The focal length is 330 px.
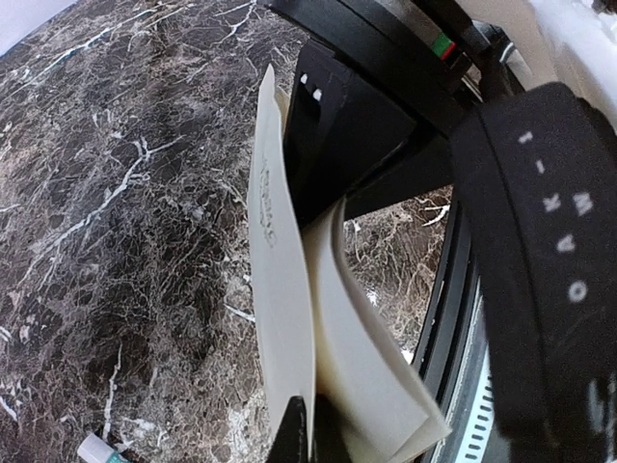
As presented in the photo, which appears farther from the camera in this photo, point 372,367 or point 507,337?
point 372,367

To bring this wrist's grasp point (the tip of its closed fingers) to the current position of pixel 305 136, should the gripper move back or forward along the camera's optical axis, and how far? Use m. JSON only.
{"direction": "forward", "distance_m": 0.026}

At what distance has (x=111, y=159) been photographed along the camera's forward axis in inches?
11.80

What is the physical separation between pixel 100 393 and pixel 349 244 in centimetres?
26.6

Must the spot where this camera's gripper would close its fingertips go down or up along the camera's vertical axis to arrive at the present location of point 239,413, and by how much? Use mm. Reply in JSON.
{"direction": "down", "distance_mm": 91}

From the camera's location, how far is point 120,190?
0.289 m

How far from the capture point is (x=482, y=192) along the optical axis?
0.036 m

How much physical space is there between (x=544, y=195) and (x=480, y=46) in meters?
0.060

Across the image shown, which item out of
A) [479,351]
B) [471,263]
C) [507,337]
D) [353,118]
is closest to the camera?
[507,337]

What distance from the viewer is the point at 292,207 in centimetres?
10.2

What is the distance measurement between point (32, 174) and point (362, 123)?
360 millimetres

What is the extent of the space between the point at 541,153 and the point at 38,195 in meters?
0.378

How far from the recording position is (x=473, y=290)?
337 mm

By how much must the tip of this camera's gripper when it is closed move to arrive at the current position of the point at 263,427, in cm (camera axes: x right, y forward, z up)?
(-3.2, 14.4, -10.4)

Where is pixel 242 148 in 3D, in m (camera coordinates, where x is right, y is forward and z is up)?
(-0.062, 0.342, 0.090)

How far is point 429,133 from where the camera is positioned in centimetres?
8.1

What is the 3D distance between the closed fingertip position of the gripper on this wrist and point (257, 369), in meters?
0.179

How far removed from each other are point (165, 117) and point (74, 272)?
194mm

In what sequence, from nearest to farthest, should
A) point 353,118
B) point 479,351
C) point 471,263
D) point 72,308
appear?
point 353,118
point 72,308
point 479,351
point 471,263

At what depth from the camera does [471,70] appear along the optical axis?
0.073 m

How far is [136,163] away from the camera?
0.305 m

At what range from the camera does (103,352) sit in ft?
0.749

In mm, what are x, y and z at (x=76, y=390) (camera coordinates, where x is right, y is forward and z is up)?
(-185, 208, -130)

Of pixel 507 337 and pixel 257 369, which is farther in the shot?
pixel 257 369

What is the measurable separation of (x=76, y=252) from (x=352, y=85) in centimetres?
28.9

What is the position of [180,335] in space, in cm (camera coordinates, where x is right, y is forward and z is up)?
(-9.9, 25.2, -8.4)

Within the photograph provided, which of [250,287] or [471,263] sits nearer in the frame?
[250,287]
